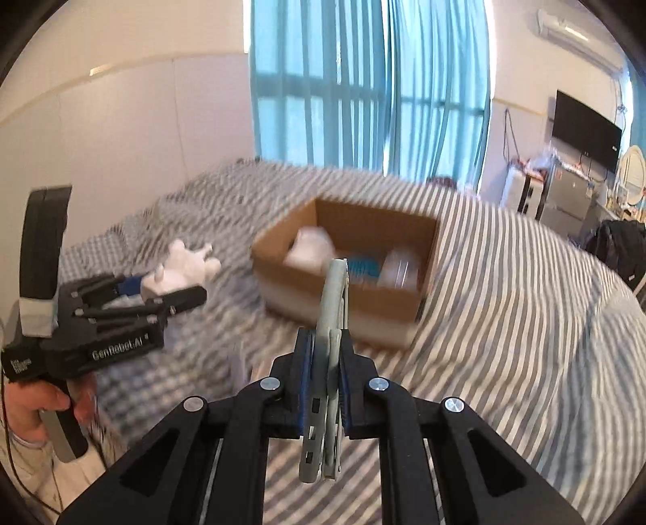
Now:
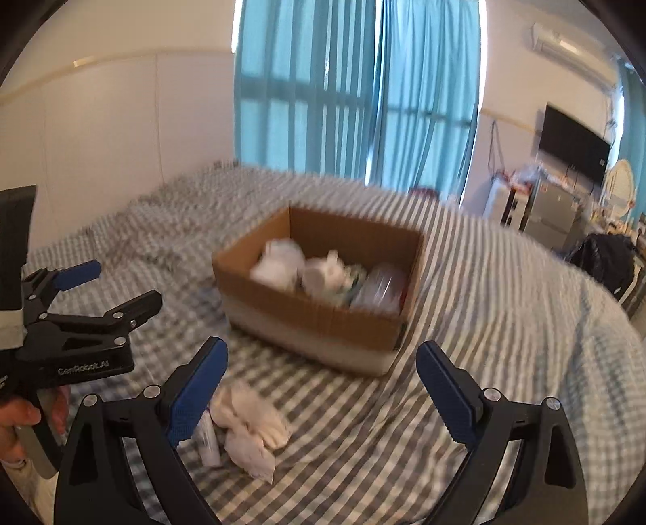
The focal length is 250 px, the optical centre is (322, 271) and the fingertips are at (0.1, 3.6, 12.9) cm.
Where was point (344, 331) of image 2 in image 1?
[370, 309]
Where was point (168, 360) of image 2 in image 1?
[208, 342]
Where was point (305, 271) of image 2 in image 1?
[334, 255]
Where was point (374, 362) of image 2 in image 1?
[398, 334]
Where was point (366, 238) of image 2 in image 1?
[387, 226]
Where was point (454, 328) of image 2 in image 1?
[469, 306]
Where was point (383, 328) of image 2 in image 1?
[405, 305]
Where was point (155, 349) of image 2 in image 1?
[194, 333]
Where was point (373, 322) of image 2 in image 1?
[395, 300]
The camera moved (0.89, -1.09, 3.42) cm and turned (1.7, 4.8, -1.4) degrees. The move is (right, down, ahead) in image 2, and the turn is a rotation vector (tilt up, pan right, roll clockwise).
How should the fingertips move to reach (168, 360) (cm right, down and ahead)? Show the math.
Match in image 1: (208, 342)
Lens distortion: too large to triangulate
Estimated depth: about 25.0 cm
Right of the camera: about -19.0 cm
Down from the camera: about 11.0 cm
From the fingertips = (right, down, depth) - fingertips = (-19.0, 11.0, 25.0) - (0.1, 3.6, 12.9) = (-19.1, 7.4, 12.1) cm
Between the fingers? no
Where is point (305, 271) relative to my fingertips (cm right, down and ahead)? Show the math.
Match in image 1: (334, 255)
Lens distortion: small
Corrected for the turn = (334, 255) rotated by (-1.7, -4.8, 1.4) degrees = (313, 262)
Shift in y = 262 - 271 = -9 px, too small to triangulate
Estimated depth: about 32.1 cm
Right of the camera = (x - centre x) * depth / focal length = (305 - 322) * 32.1 / 250 = -2.2 cm
Down from the camera = (y - centre y) * depth / focal length = (271 - 271) * 32.1 / 250 = 0.0 cm
From the fingertips = (right, down, depth) - fingertips = (-2.2, 0.0, 32.1) - (0.1, 3.6, 12.9) = (-2.3, -3.6, 19.2) cm
Between the fingers? no
